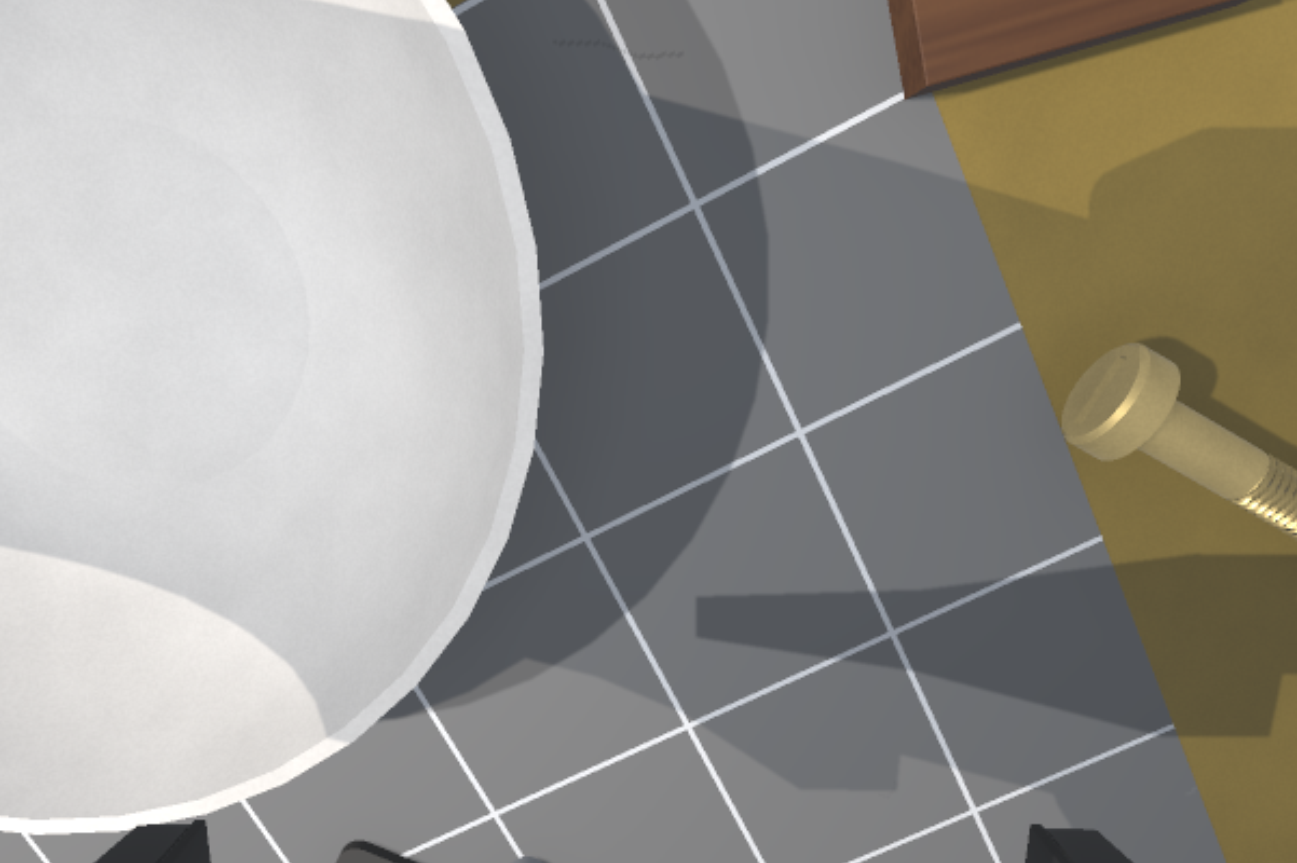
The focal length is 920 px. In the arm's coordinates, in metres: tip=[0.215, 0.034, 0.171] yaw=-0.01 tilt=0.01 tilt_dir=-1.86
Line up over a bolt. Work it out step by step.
Bolt: at (1216, 458)
Where the gripper would land: (624, 595)
Gap right in the picture ~ 0.117 m
Gap up in the picture ~ 0.036 m
Picture right, in the arm's axes = (cos(yaw), sin(yaw)) = (cos(-0.01), sin(-0.01)) = (1.000, -0.010)
Picture up, in the arm's axes = (-sin(yaw), cos(yaw)) = (0.010, 1.000)
Move = gap right * picture right + gap up * picture up = 0.117 * (1.000, -0.010) + 0.036 * (0.010, 1.000) = (0.117, 0.035) m
Goal = tip + move = (0.215, 0.034) + (0.117, 0.035) = (0.332, 0.069) m
Length of the move = sqrt(0.117**2 + 0.035**2) = 0.122 m
Lined up already (within 0.02 m)? 0.122 >= 0.02, so no
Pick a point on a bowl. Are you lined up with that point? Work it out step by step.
Bowl: at (171, 365)
Where the gripper would land: (624, 595)
Gap right in the picture ~ -0.094 m
Gap up in the picture ~ 0.051 m
Picture right, in the arm's axes = (cos(yaw), sin(yaw)) = (cos(-0.01), sin(-0.01)) = (1.000, -0.010)
Picture up, in the arm's axes = (-sin(yaw), cos(yaw)) = (0.010, 1.000)
Move = gap right * picture right + gap up * picture up = -0.094 * (1.000, -0.010) + 0.051 * (0.010, 1.000) = (-0.093, 0.052) m
Goal = tip + move = (0.215, 0.034) + (-0.093, 0.052) = (0.122, 0.086) m
Length of the move = sqrt((-0.093)**2 + 0.052**2) = 0.107 m
Lined up (within 0.02 m)? 0.107 >= 0.02, so no
